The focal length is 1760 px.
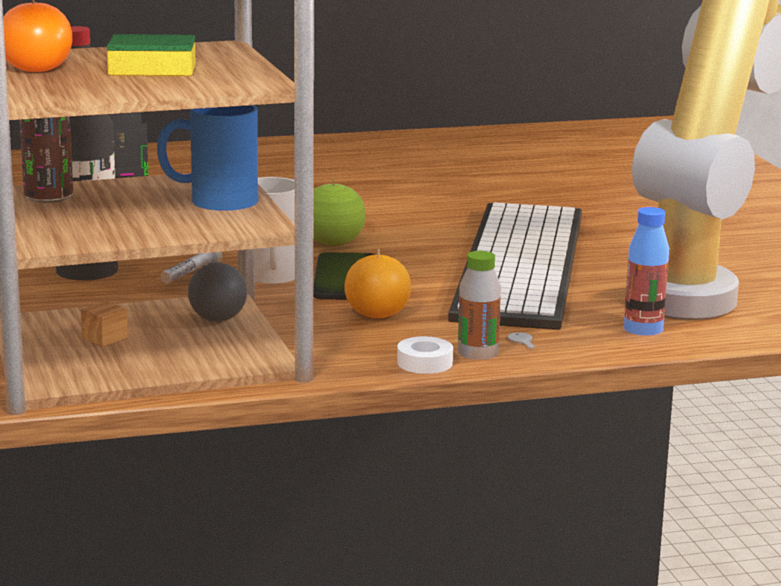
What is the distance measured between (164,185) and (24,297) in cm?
25.0

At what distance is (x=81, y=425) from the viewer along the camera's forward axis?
1769mm

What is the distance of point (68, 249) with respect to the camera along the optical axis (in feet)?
5.733

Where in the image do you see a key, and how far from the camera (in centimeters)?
(522,339), 196.9 centimeters

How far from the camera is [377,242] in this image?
2296 millimetres

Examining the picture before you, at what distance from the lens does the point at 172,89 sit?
5.746ft

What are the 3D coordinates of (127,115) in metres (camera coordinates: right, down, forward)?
(-0.326, -0.220, 2.181)

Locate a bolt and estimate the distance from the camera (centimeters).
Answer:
[190, 265], 214.2 centimeters

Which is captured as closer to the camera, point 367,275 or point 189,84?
point 189,84

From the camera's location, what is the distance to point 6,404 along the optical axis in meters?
1.763

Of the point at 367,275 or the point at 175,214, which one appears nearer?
the point at 175,214

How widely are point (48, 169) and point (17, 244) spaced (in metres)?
0.143

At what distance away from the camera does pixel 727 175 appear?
2.006 metres

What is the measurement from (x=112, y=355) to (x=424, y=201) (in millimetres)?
707

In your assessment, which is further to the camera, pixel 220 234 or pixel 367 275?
pixel 367 275

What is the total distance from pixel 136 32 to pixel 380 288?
86.7cm

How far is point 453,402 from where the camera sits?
6.139 feet

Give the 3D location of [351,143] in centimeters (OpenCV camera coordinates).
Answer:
(-6.0, -23.3, 275.1)

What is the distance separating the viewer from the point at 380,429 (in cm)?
301.1
